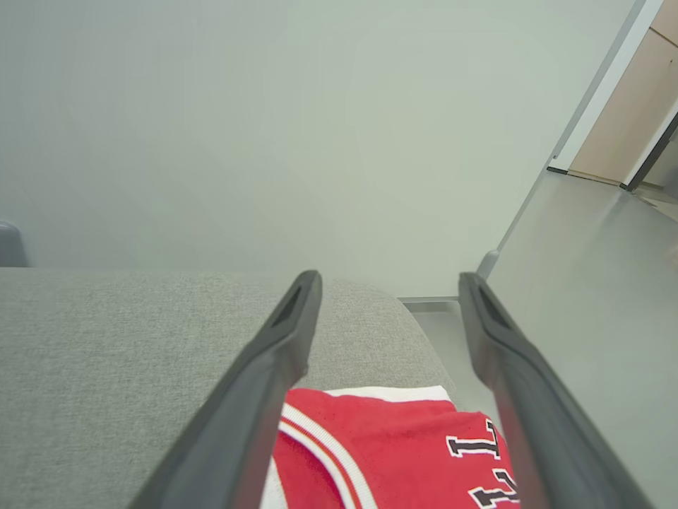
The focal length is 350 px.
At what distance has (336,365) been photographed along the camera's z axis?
0.314 metres

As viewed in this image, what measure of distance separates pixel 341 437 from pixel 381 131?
517 millimetres

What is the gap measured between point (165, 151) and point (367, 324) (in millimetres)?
396

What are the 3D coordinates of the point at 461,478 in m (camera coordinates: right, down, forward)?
(0.072, 0.132, 0.197)

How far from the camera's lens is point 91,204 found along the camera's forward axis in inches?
21.69

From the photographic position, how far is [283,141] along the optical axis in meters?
0.566

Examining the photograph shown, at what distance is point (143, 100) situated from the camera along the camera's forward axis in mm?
491

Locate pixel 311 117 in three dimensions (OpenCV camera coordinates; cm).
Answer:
(-4.3, -21.5, 55.7)

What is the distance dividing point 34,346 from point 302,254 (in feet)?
1.489

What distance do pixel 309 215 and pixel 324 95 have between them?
20.8cm

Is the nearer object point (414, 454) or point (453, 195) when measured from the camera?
point (414, 454)

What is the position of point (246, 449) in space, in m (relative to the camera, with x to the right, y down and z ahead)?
(-0.017, 0.035, 0.065)

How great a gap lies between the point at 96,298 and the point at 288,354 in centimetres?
30.3

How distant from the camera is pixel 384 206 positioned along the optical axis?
0.682 meters

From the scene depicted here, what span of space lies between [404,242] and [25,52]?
2.089 ft

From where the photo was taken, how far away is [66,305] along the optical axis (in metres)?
0.305

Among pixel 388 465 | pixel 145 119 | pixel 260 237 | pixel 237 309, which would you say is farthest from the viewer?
pixel 260 237

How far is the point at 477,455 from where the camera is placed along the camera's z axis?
0.701 ft

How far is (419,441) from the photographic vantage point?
0.210m

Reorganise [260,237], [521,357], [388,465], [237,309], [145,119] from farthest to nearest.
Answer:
1. [260,237]
2. [145,119]
3. [237,309]
4. [388,465]
5. [521,357]

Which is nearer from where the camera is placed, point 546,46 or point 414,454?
point 414,454

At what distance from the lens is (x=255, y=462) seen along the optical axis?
0.221ft
